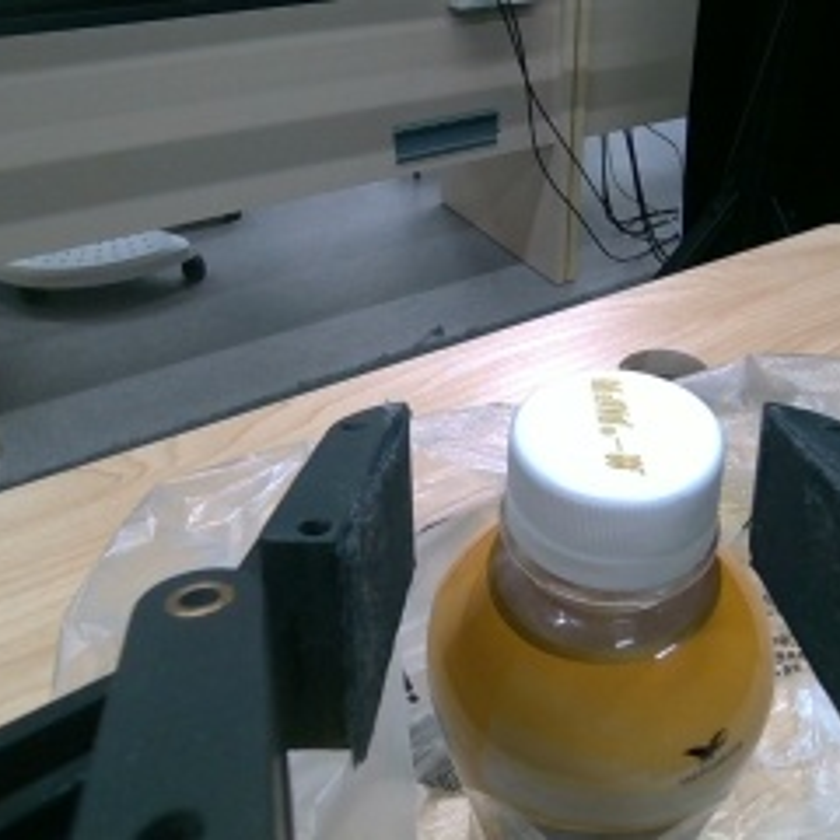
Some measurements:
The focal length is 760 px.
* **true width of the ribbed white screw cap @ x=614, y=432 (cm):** 3
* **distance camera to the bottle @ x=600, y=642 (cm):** 11
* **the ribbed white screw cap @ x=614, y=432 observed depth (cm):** 10
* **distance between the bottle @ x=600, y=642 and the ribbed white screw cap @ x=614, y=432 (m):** 0.03
